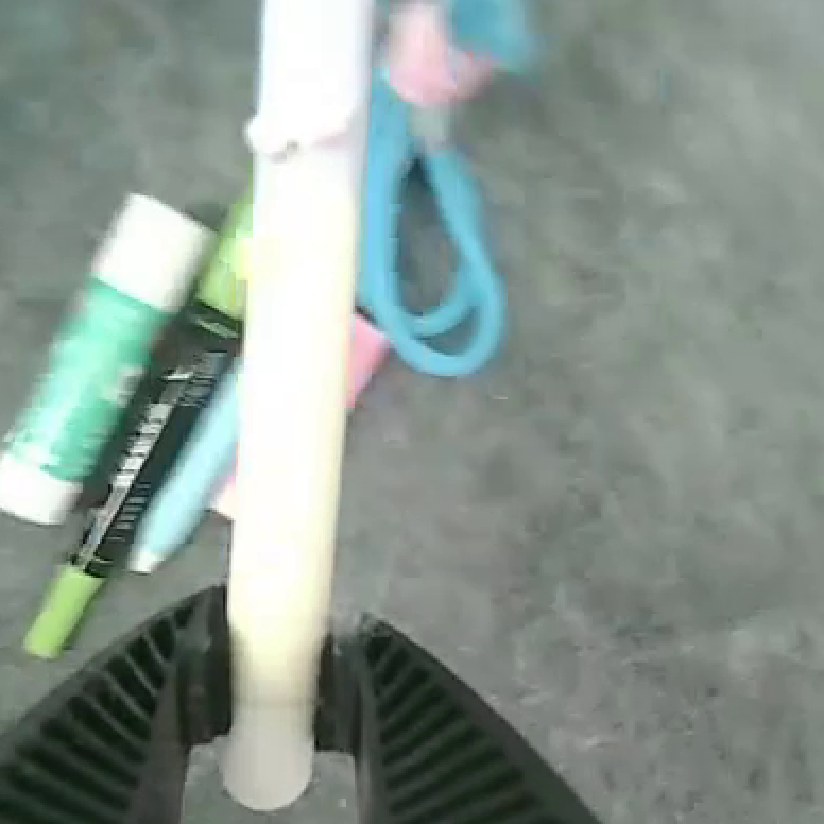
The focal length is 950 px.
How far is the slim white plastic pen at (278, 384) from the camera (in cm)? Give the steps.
Actual size ≈ 1.4 cm
Endpoints: (241, 382), (345, 390)
Size in the image = sqrt((345 - 241)^2 + (390 - 382)^2) = 104 px
Depth = focal length * actual size / size in the image = 950 * 1.4 / 104 = 12.8 cm
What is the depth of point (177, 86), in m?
0.236
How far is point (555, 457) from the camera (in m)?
0.257
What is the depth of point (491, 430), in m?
0.254
